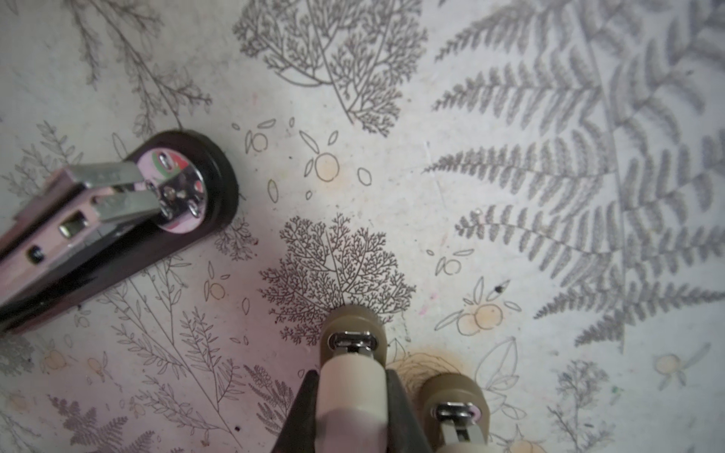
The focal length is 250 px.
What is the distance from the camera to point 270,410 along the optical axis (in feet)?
0.43

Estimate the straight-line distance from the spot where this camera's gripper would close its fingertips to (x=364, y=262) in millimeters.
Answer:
42

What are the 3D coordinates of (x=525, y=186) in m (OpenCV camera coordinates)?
(0.057, -0.016, 0.083)

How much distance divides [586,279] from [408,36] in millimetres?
97

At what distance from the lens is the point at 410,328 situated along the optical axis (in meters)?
0.10

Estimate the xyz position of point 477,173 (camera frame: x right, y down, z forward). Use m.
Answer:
(0.042, -0.020, 0.084)

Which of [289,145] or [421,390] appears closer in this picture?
[289,145]

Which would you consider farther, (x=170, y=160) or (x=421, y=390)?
(x=421, y=390)

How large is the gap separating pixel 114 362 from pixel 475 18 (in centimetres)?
21.5

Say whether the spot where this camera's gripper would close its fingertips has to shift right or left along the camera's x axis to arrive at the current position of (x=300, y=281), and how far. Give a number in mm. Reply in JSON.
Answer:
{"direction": "left", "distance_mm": 21}

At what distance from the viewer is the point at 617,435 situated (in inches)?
4.19

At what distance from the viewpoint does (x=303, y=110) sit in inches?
3.39

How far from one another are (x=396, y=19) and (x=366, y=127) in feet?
0.10

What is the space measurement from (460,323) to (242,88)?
115 mm

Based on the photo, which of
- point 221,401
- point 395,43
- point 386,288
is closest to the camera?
point 395,43

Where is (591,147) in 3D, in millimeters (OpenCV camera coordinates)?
(74, -26, 78)

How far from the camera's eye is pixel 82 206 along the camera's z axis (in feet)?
0.24

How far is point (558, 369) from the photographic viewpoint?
10.1 centimetres

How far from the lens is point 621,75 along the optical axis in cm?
7.2

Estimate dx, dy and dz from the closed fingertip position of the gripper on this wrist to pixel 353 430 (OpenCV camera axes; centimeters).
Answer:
(0.1, -0.2, -2.5)

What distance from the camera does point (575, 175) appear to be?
3.18 inches

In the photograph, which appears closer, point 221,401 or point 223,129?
point 223,129

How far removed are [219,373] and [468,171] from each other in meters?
0.14

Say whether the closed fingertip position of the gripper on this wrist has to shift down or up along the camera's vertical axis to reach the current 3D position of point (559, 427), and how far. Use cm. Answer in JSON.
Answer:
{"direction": "down", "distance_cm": 2.6}

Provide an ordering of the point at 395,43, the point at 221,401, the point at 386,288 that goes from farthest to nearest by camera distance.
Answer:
the point at 221,401, the point at 386,288, the point at 395,43

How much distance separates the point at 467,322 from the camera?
0.10 meters

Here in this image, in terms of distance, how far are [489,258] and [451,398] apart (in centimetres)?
5.3
